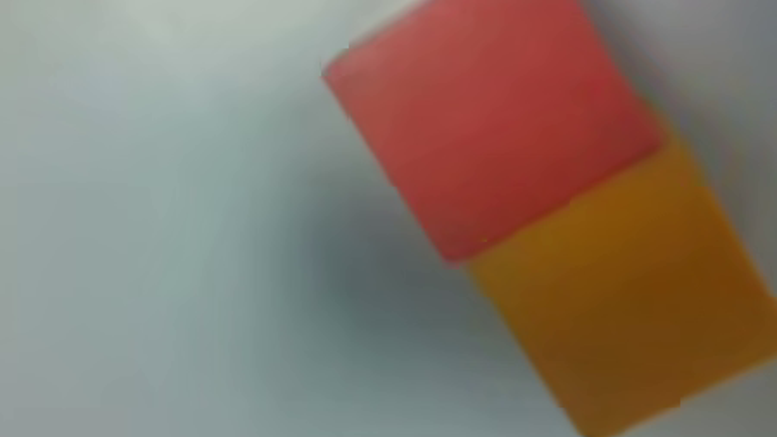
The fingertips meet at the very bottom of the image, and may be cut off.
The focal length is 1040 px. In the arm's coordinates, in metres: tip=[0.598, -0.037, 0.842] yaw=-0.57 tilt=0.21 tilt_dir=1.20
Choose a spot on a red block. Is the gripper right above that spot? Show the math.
Red block: pixel (492, 106)
Going straight down, the gripper lands at: (386, 234)
Error right in the image ≈ 0.017 m
Error up in the image ≈ 0.031 m
Image right, in the arm's axes = (cos(yaw), sin(yaw)) = (cos(-0.57), sin(-0.57)) = (0.842, -0.540)
Image up, in the arm's axes = (-sin(yaw), cos(yaw)) = (0.540, 0.842)
Move = error right × image right + error up × image up = 0.017 × (0.842, -0.540) + 0.031 × (0.540, 0.842) = (0.031, 0.017) m
New position = tip + move = (0.598, -0.037) + (0.031, 0.017) = (0.629, -0.020) m
Distance to move = √(0.031² + 0.017²) = 0.035 m
Lined up (within 0.02 m)? 0.035 ≥ 0.02, so no
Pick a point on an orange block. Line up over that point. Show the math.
Orange block: pixel (631, 296)
Going straight down, the gripper lands at: (386, 234)
Error right in the image ≈ 0.039 m
Error up in the image ≈ 0.000 m
Image right, in the arm's axes = (cos(yaw), sin(yaw)) = (cos(-0.57), sin(-0.57)) = (0.842, -0.540)
Image up, in the arm's axes = (-sin(yaw), cos(yaw)) = (0.540, 0.842)
Move = error right × image right + error up × image up = 0.039 × (0.842, -0.540) + 0.000 × (0.540, 0.842) = (0.033, -0.021) m
New position = tip + move = (0.598, -0.037) + (0.033, -0.021) = (0.631, -0.058) m
Distance to move = √(0.033² + (-0.021)²) = 0.039 m
Lined up before the move (within 0.02 m)? 0.039 ≥ 0.02, so no
